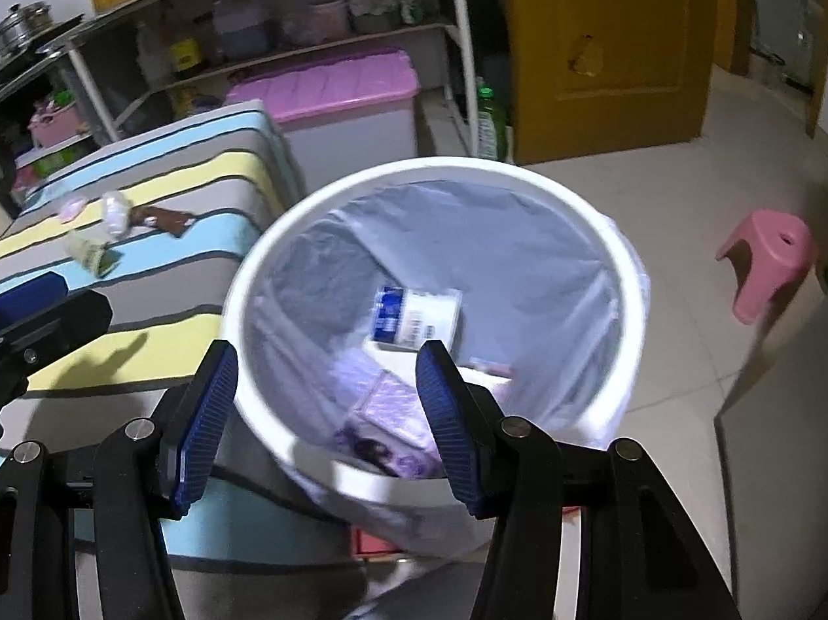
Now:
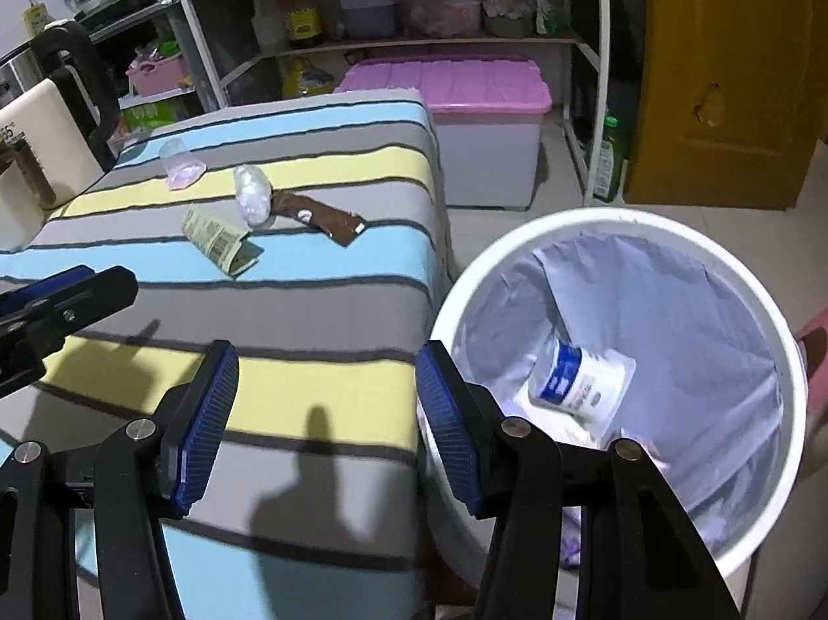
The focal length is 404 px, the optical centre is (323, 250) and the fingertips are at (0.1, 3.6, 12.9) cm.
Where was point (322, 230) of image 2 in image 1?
[163, 229]
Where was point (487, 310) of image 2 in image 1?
[296, 268]
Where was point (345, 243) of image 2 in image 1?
[179, 235]
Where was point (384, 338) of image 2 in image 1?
[200, 298]
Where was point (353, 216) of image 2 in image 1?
[185, 214]
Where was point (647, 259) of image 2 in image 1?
[453, 197]
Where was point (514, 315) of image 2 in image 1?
[337, 271]
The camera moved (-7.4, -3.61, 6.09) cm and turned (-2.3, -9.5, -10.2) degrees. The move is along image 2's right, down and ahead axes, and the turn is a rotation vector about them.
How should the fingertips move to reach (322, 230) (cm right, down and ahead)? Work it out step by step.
Match in image 1: (163, 229)
Lens distortion: too large to triangulate
Depth ≈ 28.5 cm
Right of the camera = (x − centre x) × depth / focal length = (322 − 323) × 28.5 / 404 = -0.1 cm
Down from the camera = (y − centre y) × depth / focal length = (230 − 250) × 28.5 / 404 = -1.4 cm
Offset = (right, down, depth) − fingertips = (-0.1, -1.4, 28.5) − (0.1, 3.6, 12.9) = (-0.2, -5.0, 15.6) cm
Between the fingers? no
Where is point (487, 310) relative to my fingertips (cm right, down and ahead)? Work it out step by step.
Match in image 1: (296, 268)
Lens distortion: too large to triangulate
Depth ≈ 23.6 cm
Right of the camera ≈ 10.2 cm
Down from the camera ≈ 3.8 cm
Offset = (right, down, depth) − fingertips = (10.2, 3.8, 23.6) − (0.1, 3.6, 12.9) = (10.1, 0.2, 10.7) cm
Between the fingers? no
